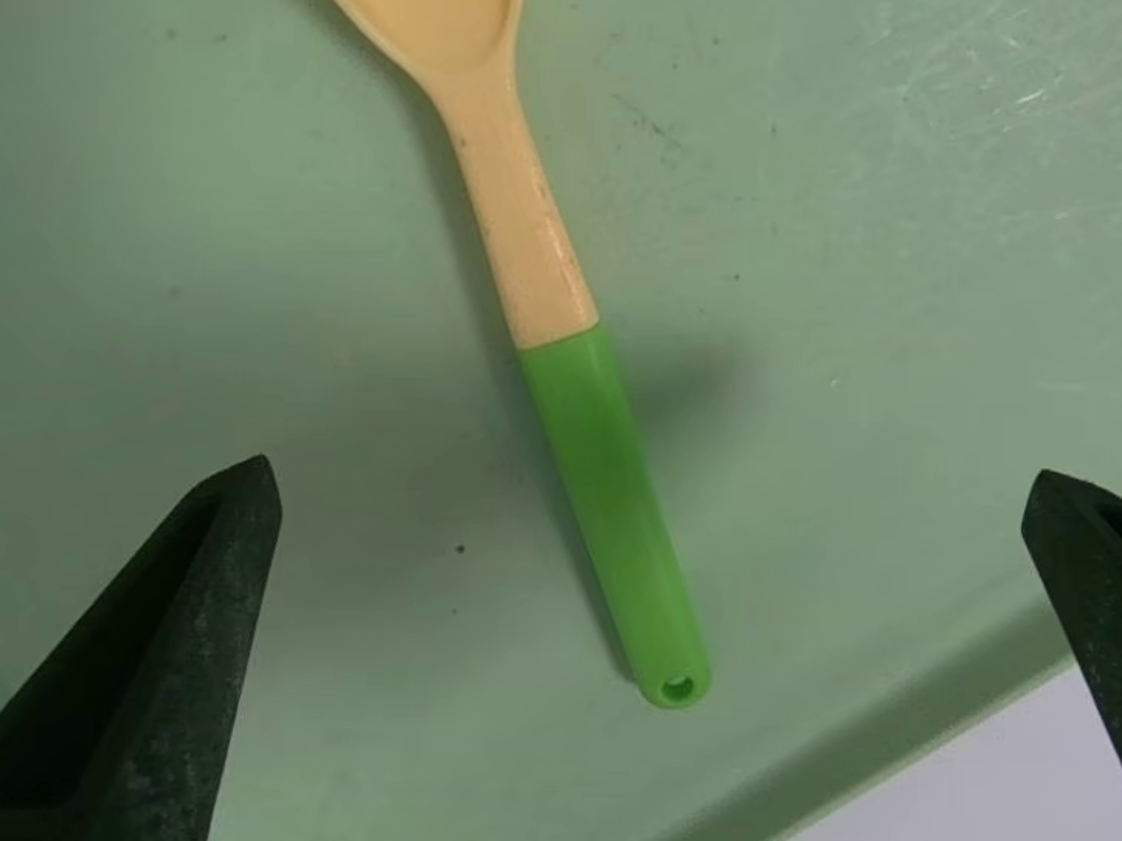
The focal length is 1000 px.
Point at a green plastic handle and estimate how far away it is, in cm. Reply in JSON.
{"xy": [571, 368], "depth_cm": 15.8}
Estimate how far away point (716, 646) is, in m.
0.196
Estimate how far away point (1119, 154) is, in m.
0.163
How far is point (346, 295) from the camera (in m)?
0.165
